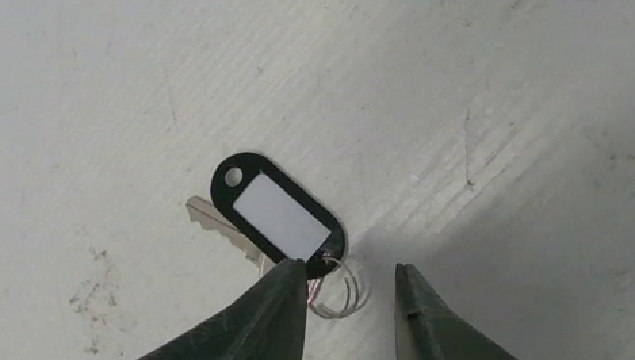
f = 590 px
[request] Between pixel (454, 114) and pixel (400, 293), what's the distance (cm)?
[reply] 6.0
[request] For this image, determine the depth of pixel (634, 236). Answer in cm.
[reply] 14.2
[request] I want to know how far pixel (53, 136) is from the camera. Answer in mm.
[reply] 220
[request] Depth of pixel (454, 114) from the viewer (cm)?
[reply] 16.1
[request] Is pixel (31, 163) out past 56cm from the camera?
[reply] no
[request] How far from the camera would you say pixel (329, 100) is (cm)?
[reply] 17.6
